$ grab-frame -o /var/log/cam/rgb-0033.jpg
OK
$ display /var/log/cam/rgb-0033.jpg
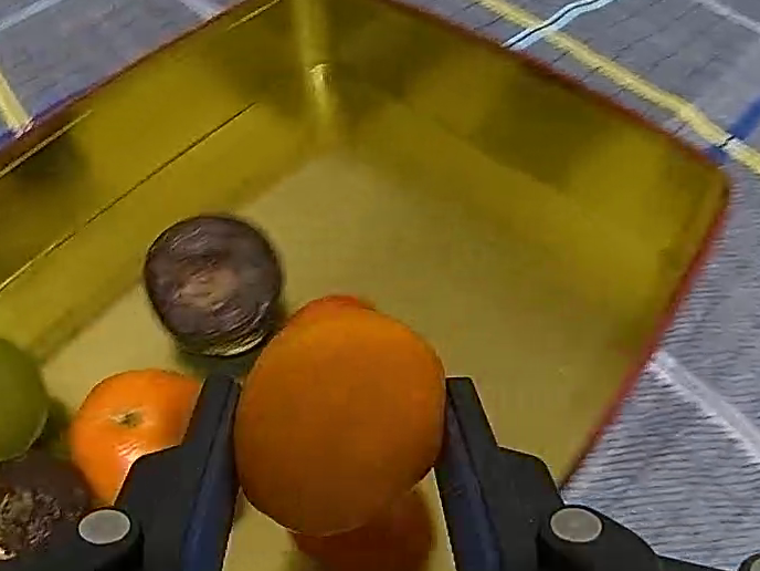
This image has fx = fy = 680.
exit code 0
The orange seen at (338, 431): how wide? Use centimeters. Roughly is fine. Roughly 3 centimetres
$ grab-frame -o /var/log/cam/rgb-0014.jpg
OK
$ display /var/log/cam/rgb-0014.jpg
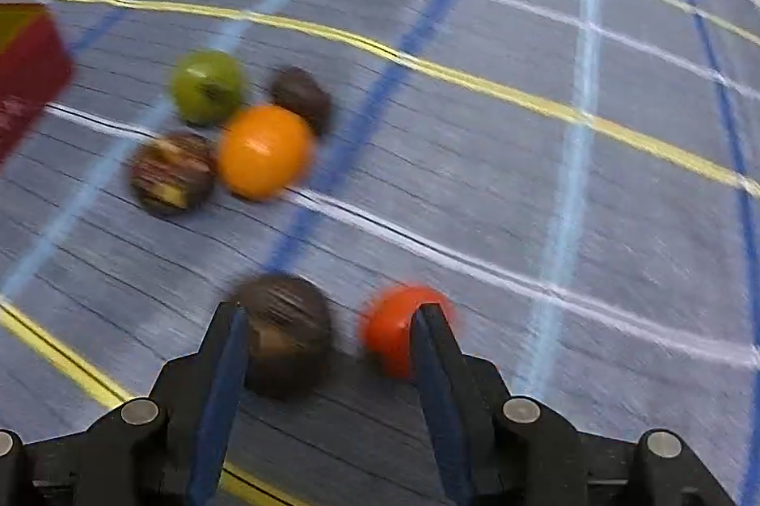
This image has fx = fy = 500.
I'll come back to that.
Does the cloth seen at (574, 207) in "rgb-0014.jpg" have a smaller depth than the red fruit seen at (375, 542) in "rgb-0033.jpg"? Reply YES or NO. NO
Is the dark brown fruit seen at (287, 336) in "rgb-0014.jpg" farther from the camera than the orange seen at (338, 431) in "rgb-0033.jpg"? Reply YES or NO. YES
